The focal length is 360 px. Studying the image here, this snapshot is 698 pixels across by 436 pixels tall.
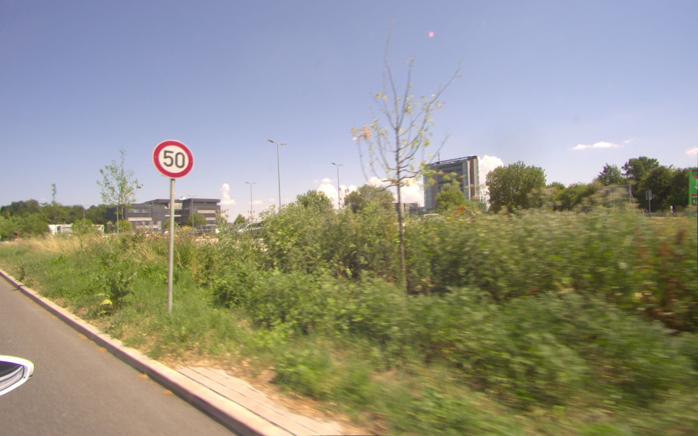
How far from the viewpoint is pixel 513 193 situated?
151ft

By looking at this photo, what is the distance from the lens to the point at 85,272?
9521 millimetres

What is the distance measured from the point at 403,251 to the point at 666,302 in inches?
143

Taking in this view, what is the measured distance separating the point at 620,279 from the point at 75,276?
1165cm

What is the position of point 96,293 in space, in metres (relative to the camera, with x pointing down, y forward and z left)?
(1.32, 7.10, 5.03)

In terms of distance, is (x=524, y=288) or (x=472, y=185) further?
(x=472, y=185)

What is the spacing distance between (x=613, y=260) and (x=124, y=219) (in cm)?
1792

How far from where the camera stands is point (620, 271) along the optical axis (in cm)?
406

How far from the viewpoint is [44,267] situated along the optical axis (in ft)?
37.4

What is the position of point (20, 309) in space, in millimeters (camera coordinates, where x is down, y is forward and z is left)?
(1616, 7033, 6475)

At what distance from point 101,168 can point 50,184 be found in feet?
49.9

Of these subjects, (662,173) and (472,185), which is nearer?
(472,185)

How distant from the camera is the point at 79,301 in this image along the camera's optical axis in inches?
274

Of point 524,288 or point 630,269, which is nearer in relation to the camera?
point 630,269

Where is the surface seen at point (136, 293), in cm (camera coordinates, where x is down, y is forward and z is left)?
(126, 685, 409)

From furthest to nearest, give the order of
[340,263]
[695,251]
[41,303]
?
[41,303] > [340,263] > [695,251]

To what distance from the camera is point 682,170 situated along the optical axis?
56499 millimetres

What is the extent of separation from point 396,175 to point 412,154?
0.51 m

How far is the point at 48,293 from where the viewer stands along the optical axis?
807cm

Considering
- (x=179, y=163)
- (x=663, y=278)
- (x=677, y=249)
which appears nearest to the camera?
(x=677, y=249)

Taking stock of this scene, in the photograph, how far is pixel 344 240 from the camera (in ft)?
24.0

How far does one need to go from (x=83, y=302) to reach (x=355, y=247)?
17.2ft

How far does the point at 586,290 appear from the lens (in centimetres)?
437
